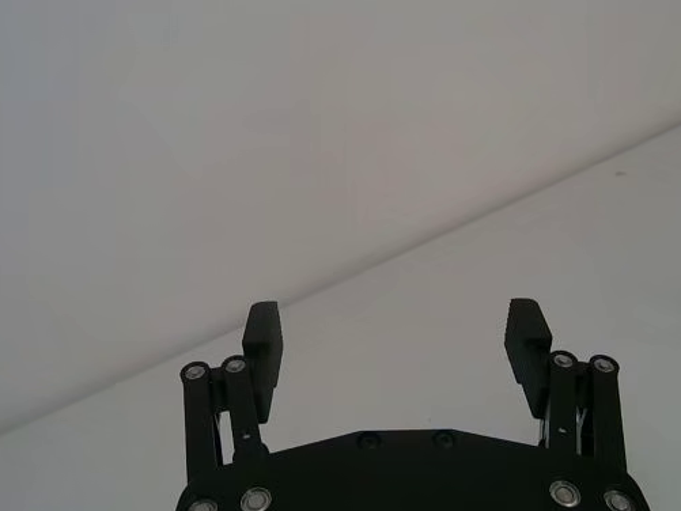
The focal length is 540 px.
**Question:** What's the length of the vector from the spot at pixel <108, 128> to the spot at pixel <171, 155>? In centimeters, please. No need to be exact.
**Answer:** 4

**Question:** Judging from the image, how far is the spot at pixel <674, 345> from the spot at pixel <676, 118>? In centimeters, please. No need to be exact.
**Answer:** 40

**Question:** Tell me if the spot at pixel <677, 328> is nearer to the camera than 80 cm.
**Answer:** yes

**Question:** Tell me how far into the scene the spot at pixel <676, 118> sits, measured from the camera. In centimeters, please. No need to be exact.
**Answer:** 60

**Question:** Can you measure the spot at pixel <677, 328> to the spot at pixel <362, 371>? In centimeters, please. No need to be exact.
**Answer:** 21

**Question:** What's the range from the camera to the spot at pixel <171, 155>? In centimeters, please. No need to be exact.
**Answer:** 35

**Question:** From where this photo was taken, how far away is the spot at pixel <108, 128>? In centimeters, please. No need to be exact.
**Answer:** 33

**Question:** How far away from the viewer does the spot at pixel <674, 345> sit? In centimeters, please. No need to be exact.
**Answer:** 32

